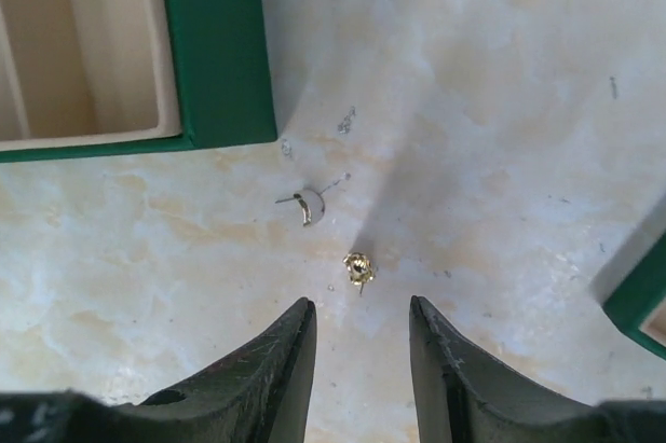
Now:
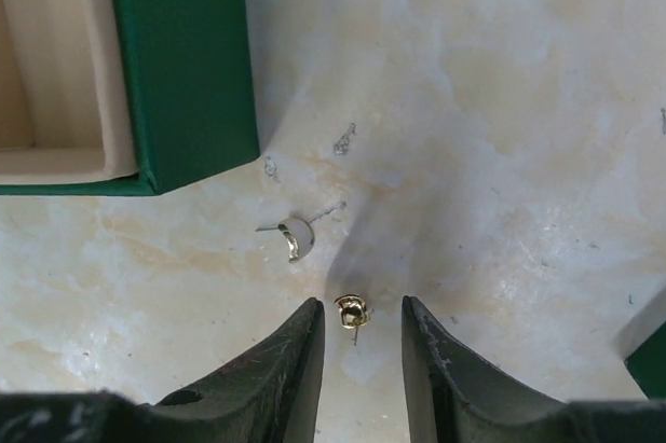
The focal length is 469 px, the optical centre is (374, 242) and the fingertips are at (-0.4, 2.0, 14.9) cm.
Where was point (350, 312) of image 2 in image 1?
[357, 269]
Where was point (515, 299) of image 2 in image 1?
[500, 251]
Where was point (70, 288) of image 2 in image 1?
[122, 262]
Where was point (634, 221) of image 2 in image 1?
[597, 176]
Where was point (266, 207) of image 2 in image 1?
[283, 182]
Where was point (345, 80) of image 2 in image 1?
[345, 71]
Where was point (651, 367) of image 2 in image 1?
[622, 305]
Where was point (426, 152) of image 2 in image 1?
[415, 127]
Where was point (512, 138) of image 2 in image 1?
[486, 111]
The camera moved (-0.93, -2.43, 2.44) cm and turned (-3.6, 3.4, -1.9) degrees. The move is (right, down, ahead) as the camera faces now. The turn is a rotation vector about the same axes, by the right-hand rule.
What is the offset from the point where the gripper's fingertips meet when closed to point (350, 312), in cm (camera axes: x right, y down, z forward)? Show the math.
In image 1: (357, 269)
Lens distortion: small
With the camera's turn undone = (357, 269) rotated by (3.6, -3.4, 1.9) degrees = (329, 239)
Parallax in y = 239 - 312 = -73 px
Pixels from centre = 239 - 242 = -3 px
Depth = (focal length × move down - pixels from centre × move ahead) / parallax = (469 × (-2.43) - (-3) × 2.44) / (-73) = (-1139.67 - (-7.32)) / (-73) = -1132.35 / (-73) = 15.5 cm
Right of the camera = (x - centre x) × depth / focal length = (350 - 374) × 15.5 / 469 = -0.8 cm
Down from the camera = (y - centre y) × depth / focal length = (312 - 242) × 15.5 / 469 = 2.3 cm
From the fingertips = (right, down, depth) - fingertips = (-0.8, 2.3, 15.5) - (-0.4, 2.0, 14.9) = (-0.4, 0.3, 0.6) cm
If I closed now, would that point be between the fingertips? yes
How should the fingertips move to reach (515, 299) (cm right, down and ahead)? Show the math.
In image 1: (500, 251)
Lens distortion: small
With the camera's turn undone = (500, 251) rotated by (3.6, -3.4, 1.9) degrees = (471, 225)
Parallax in y = 225 - 299 = -74 px
Pixels from centre = 225 - 242 = -17 px
Depth = (focal length × move down - pixels from centre × move ahead) / parallax = (469 × (-2.43) - (-17) × 2.44) / (-74) = (-1139.67 - (-41.48)) / (-74) = -1098.19 / (-74) = 14.8 cm
Right of the camera = (x - centre x) × depth / focal length = (515 - 374) × 14.8 / 469 = 4.4 cm
Down from the camera = (y - centre y) × depth / focal length = (299 - 242) × 14.8 / 469 = 1.8 cm
From the fingertips = (right, down, depth) - fingertips = (4.4, 1.8, 14.8) - (-0.4, 2.0, 14.9) = (4.8, -0.2, -0.1) cm
If I closed now, would that point be between the fingertips? maybe
